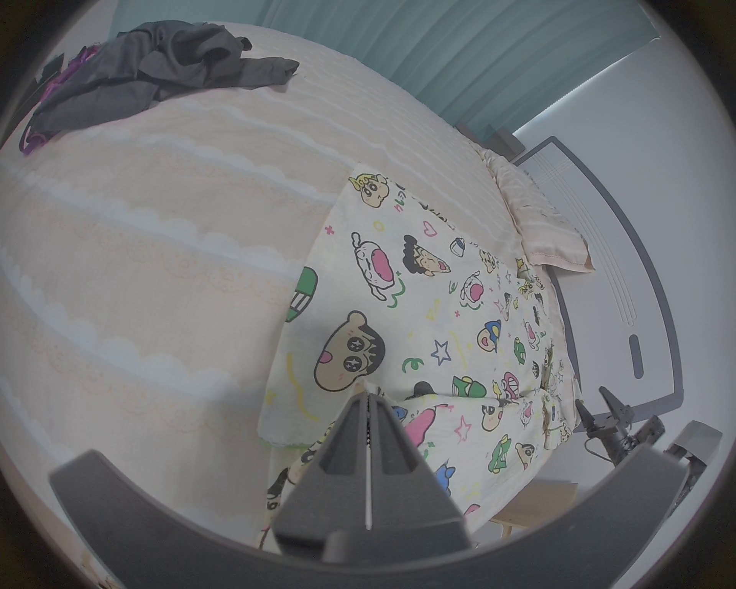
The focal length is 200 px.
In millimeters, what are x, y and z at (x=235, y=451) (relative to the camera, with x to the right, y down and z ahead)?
(-66, 78, 71)

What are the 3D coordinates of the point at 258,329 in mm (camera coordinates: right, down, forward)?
(-59, 19, 100)

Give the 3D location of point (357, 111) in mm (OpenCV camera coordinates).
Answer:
(-18, -319, 269)

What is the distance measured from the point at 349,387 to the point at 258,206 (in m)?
0.134

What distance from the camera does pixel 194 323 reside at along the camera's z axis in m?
0.083

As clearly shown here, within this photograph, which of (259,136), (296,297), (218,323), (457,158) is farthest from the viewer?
(457,158)

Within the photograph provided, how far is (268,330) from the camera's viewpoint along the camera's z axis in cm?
10.2

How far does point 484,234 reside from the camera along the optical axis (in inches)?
13.05

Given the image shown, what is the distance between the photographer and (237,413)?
79 millimetres

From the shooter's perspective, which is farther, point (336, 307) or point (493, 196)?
point (493, 196)

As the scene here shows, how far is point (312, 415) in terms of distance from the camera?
0.301 feet

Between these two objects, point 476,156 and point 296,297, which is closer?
point 296,297

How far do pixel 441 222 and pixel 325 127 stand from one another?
0.630 feet

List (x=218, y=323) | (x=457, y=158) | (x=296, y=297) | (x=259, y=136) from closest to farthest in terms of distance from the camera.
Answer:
(x=218, y=323)
(x=296, y=297)
(x=259, y=136)
(x=457, y=158)

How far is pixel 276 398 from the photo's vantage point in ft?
0.289

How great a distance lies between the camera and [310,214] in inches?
5.63

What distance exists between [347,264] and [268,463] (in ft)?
0.437

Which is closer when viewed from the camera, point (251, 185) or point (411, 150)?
point (251, 185)

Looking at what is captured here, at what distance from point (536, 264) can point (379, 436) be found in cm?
73.0

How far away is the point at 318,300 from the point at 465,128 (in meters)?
1.757

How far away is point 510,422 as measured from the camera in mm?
165

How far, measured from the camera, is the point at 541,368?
0.284 metres

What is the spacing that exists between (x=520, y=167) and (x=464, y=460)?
153.1cm
